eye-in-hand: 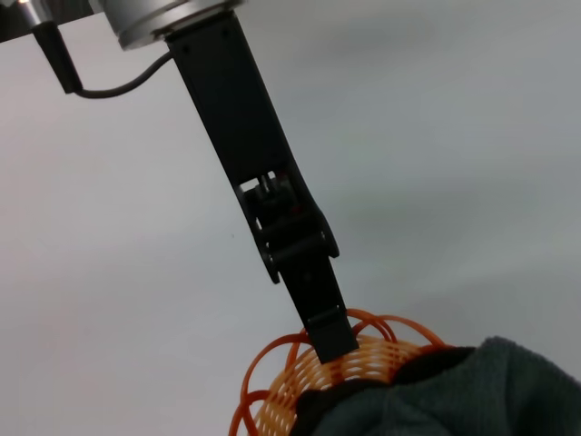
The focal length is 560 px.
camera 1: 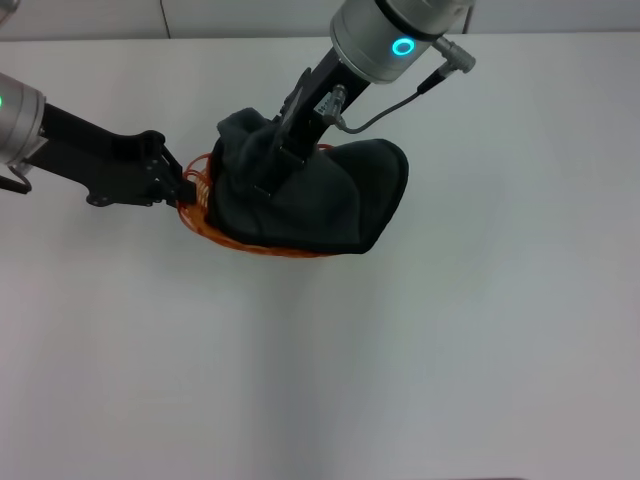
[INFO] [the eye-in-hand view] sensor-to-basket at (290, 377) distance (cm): 20.8
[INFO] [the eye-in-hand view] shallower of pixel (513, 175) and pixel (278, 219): pixel (278, 219)
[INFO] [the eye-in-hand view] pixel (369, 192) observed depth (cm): 37.0
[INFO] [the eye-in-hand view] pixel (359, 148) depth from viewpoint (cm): 38.3
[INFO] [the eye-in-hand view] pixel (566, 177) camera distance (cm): 35.8
